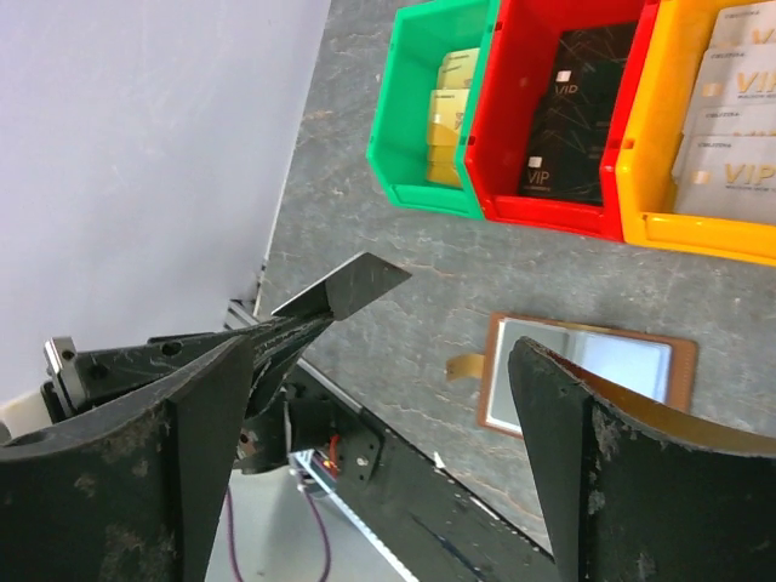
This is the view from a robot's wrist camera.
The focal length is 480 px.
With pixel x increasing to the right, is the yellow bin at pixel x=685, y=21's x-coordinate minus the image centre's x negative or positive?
Positive
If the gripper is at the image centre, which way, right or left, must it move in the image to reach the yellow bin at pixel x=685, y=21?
Right
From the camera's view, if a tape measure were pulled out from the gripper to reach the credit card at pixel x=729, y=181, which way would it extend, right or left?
Right
